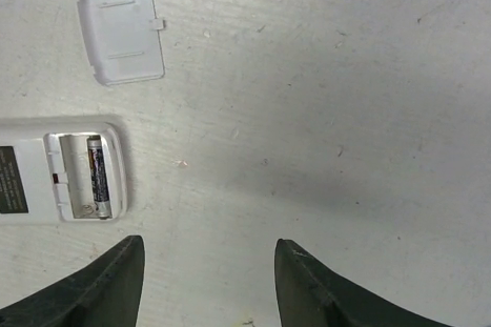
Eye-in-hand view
<question>To get closer to the small cylindrical battery located at 95,148, which way should the gripper slide sideways in the camera's view, right or left?</question>
<answer>left</answer>
<question>With a left-right mirroring error, which side of the gripper would the small cylindrical battery located at 95,148 show up on in the camera image, left or right?</question>
<answer>right</answer>
